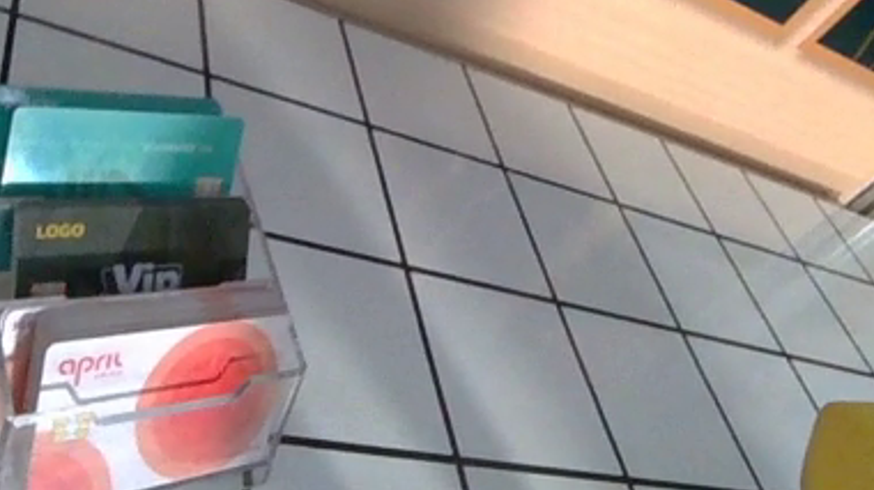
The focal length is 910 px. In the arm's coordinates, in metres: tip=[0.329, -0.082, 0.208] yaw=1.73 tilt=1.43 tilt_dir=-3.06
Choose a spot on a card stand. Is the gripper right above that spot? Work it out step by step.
Card stand: pixel (40, 475)
Going straight down, the gripper lands: below the picture
Offset right in the picture ≈ 0.001 m
Offset up in the picture ≈ 0.094 m
Picture right, in the arm's axes = (cos(yaw), sin(yaw)) = (cos(1.73), sin(1.73)) = (-0.159, 0.987)
Picture up, in the arm's axes = (-sin(yaw), cos(yaw)) = (-0.987, -0.159)
Move = offset right × picture right + offset up × picture up = 0.001 × (-0.159, 0.987) + 0.094 × (-0.987, -0.159) = (-0.093, -0.014) m
New position = tip + move = (0.329, -0.082) + (-0.093, -0.014) = (0.236, -0.096) m
Length of the move = √((-0.093)² + (-0.014)²) = 0.094 m
Lined up (within 0.02 m)? 0.094 ≥ 0.02, so no
